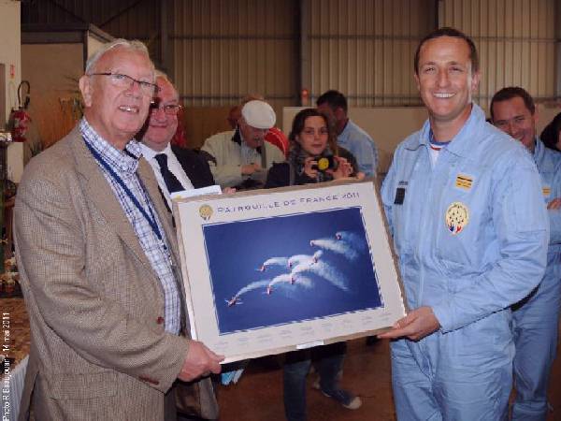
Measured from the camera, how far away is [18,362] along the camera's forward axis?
198cm

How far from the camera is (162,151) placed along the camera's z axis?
2.71 meters

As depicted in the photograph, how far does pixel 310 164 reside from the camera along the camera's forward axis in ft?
10.9

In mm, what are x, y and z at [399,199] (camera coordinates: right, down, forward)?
(403, -36, 2176)

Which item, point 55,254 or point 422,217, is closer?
point 55,254

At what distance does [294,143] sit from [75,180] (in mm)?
2066

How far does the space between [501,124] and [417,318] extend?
60.7 inches

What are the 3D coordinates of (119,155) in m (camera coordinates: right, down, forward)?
(-0.48, -0.16, 1.91)

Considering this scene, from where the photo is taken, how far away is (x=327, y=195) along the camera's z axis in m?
2.21

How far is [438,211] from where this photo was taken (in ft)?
6.54

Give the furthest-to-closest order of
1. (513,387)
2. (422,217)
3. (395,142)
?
(395,142) → (513,387) → (422,217)

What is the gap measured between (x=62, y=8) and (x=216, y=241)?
14953 millimetres

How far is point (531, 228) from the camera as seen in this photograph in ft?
6.17

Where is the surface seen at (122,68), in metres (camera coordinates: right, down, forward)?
(-0.46, -0.42, 1.89)

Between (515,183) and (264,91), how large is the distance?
544 inches

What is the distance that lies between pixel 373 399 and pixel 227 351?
242cm

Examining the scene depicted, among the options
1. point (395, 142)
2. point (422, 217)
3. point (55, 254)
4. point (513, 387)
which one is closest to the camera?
point (55, 254)

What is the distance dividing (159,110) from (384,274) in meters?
1.18

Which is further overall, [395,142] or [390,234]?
[395,142]

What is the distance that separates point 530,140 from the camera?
3.16 metres

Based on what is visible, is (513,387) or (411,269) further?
(513,387)

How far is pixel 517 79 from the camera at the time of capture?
51.6ft

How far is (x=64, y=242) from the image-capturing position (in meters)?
1.66
